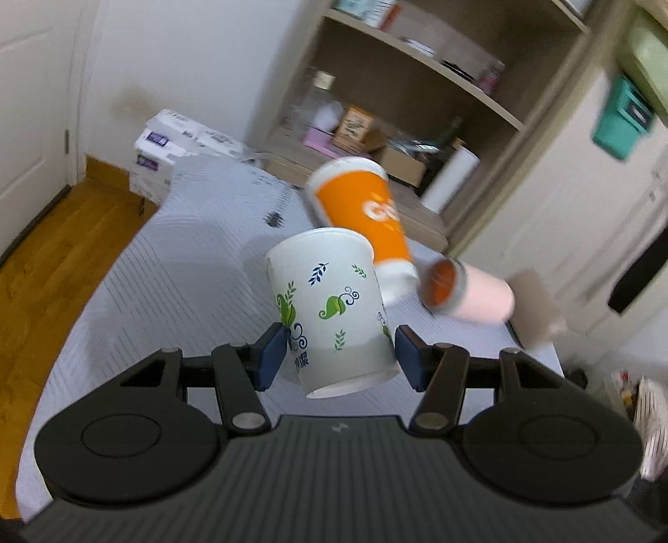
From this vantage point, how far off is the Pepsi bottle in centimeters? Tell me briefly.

I can't spot any Pepsi bottle.

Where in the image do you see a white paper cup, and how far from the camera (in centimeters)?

(x=330, y=309), 14.0 centimetres

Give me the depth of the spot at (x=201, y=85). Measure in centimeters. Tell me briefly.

Its depth is about 85.4 centimetres.

